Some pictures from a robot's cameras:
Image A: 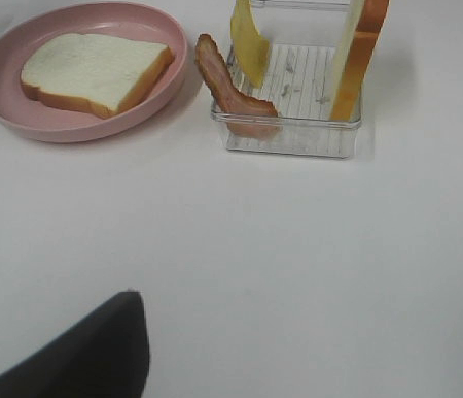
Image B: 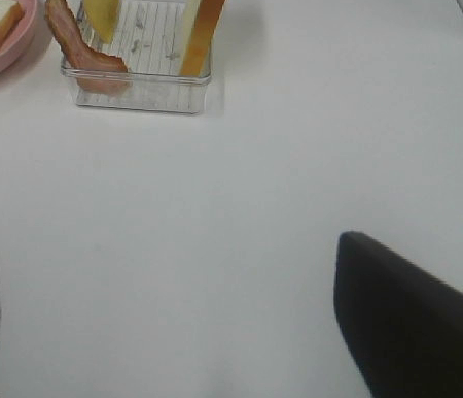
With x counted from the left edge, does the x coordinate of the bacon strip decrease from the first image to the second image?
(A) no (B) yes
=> B
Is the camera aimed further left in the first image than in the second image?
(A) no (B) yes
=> B
